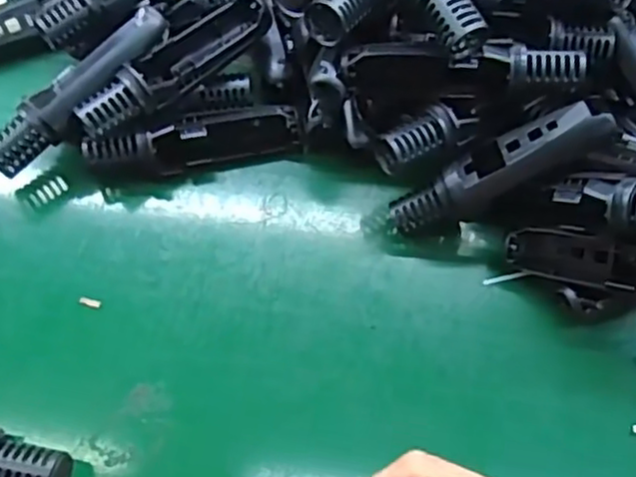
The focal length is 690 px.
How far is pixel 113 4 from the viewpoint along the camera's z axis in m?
0.407

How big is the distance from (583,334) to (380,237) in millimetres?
123

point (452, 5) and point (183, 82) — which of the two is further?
point (183, 82)

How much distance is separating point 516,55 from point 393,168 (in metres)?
0.083

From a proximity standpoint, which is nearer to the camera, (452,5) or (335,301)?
(452,5)

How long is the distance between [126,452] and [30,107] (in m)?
0.188

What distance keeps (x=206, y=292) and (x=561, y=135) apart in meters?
0.203

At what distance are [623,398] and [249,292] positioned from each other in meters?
0.205

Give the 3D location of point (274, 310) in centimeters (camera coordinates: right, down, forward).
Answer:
(-2.4, 3.9, 37.4)

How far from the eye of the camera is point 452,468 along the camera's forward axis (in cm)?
22.4

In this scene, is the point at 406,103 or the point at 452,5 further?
the point at 406,103

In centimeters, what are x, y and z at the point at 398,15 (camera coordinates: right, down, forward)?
(4.3, -11.8, 36.2)

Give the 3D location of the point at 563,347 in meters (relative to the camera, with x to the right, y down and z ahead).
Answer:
(0.132, 0.059, 0.366)

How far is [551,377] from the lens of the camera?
35.9 centimetres

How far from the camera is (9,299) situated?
14.80 inches

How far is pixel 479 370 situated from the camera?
1.189ft

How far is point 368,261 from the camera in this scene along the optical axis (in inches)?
15.20

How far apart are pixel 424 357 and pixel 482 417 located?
0.138 feet

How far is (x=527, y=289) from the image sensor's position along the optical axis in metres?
0.382

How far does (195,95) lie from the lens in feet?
1.302

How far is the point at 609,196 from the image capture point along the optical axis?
328mm
